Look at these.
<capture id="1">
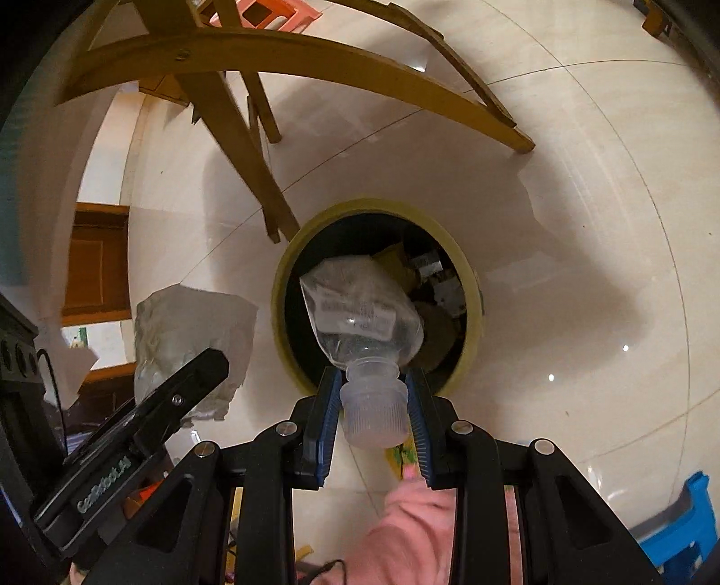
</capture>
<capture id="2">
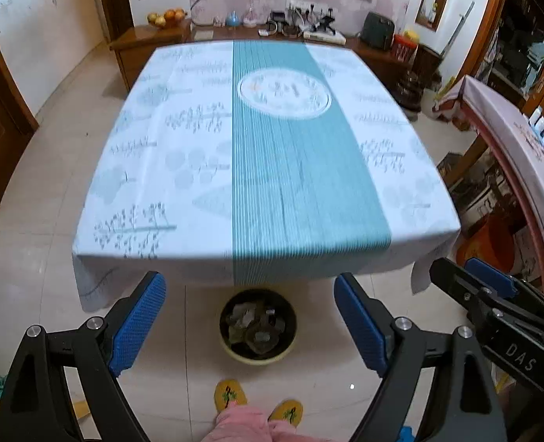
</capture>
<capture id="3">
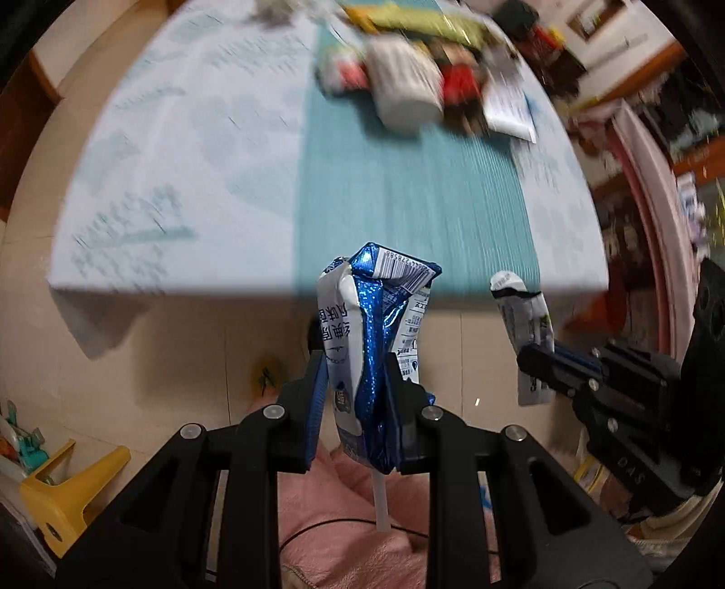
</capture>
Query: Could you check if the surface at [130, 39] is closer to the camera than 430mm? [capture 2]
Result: No.
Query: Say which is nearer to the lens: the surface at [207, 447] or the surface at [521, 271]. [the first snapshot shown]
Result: The surface at [207, 447].
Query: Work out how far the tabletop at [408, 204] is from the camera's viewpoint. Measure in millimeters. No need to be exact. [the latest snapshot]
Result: About 276mm.
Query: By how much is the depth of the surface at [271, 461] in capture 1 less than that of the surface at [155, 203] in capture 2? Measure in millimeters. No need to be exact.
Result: 273mm.
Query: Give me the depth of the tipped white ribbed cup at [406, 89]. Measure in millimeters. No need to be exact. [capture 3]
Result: About 250mm.
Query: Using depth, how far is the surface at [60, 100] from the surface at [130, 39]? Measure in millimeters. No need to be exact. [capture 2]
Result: About 1103mm.
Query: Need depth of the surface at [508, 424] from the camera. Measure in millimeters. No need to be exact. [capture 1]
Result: About 465mm.
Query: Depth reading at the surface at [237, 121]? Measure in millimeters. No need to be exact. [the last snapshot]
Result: About 286mm.
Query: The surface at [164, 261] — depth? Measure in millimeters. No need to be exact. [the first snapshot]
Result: About 804mm.
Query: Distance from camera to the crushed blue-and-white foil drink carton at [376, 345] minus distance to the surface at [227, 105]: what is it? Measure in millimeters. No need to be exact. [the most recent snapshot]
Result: About -178mm.
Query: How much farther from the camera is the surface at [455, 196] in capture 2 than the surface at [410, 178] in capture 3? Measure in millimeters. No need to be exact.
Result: 1013mm.
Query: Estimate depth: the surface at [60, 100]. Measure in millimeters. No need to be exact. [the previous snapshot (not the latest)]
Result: About 1395mm.
